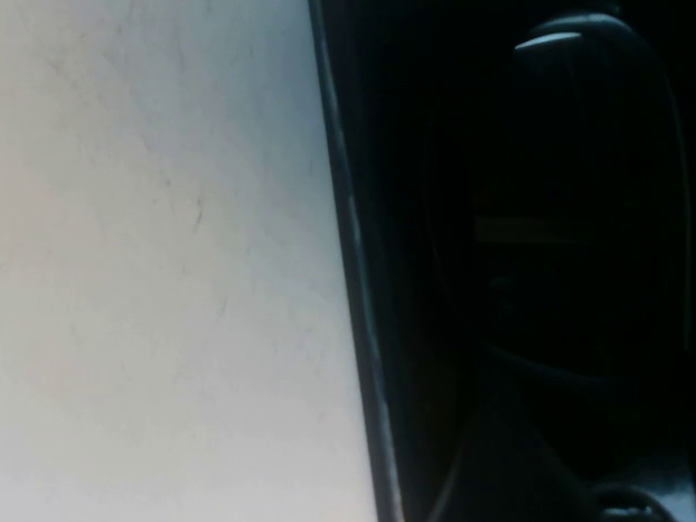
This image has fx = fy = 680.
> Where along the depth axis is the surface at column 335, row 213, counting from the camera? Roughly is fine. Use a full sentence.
The distance from the camera to the surface at column 335, row 213 is 5 inches.
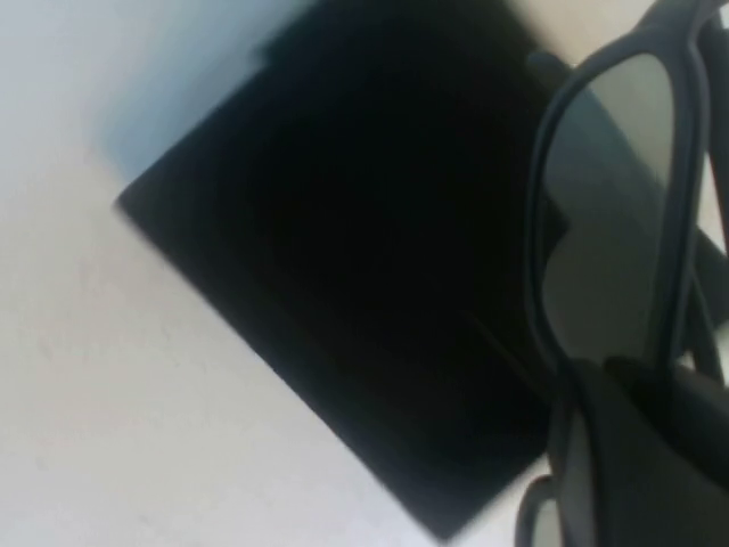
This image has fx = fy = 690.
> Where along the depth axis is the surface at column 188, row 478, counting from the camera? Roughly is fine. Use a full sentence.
The distance from the camera to the surface at column 188, row 478 is 11 inches.
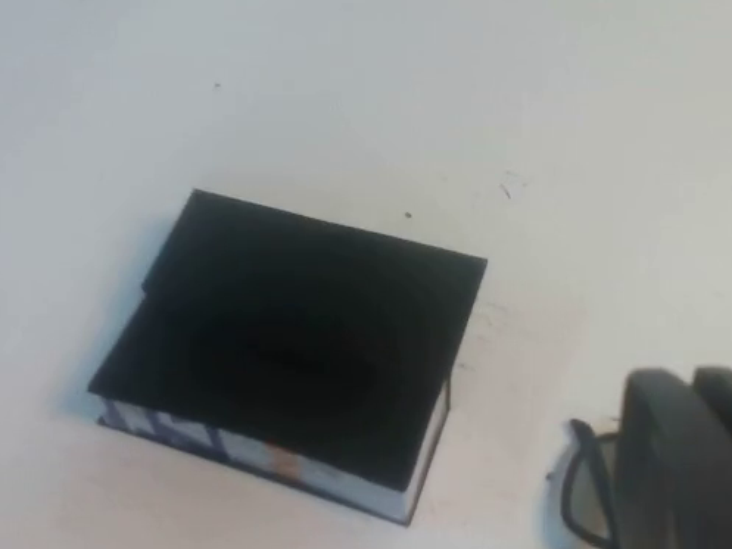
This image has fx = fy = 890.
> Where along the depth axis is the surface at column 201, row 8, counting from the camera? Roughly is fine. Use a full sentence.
The distance from the camera to the surface at column 201, row 8 is 26 inches.
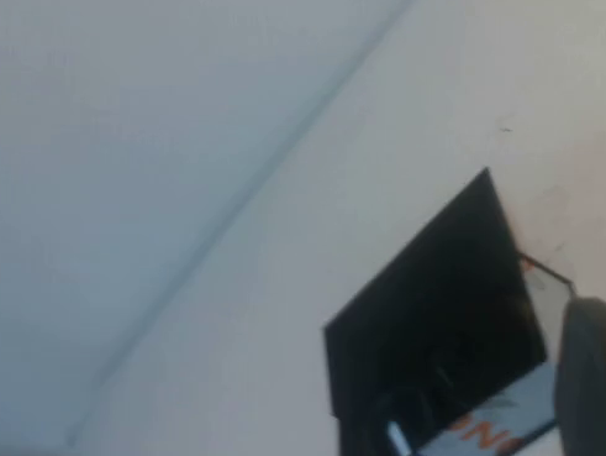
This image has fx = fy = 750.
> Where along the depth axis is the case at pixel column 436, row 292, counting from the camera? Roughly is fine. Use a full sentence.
The distance from the camera to the case at pixel column 436, row 292 is 16 inches.
